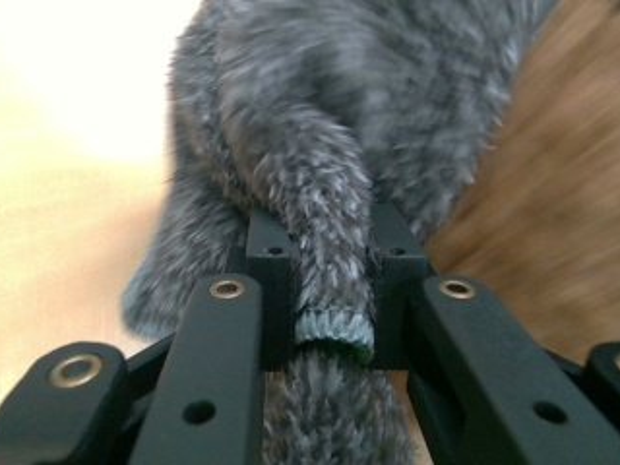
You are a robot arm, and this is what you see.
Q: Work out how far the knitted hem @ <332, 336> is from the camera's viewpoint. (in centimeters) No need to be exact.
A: 8 cm.
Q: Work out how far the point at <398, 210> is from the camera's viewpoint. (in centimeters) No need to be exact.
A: 11 cm.
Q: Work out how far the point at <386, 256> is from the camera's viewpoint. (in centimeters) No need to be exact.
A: 8 cm.
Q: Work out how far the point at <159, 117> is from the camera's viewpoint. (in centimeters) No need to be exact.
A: 25 cm.
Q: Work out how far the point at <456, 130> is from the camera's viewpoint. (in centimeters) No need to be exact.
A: 11 cm.
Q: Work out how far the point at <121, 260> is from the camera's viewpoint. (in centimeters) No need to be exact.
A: 19 cm.
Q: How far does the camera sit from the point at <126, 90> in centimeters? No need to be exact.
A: 26 cm.
